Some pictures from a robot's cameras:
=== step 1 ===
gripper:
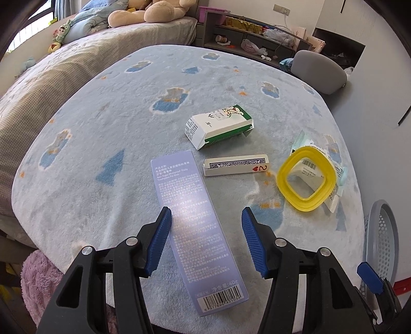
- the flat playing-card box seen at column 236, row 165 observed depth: 0.181 m.
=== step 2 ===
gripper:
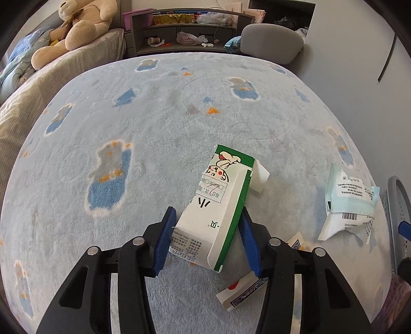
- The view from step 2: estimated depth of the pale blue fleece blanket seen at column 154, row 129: 0.172 m.
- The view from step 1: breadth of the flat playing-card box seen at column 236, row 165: 0.021 m.
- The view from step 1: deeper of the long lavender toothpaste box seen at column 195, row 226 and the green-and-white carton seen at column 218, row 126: The green-and-white carton.
